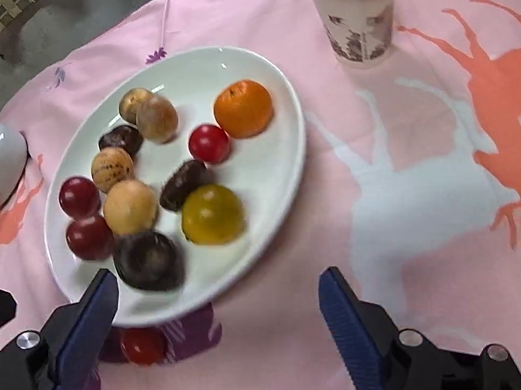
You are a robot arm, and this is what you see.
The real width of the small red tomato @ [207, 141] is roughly 31 mm.
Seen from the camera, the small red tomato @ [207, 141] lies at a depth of 245 mm.
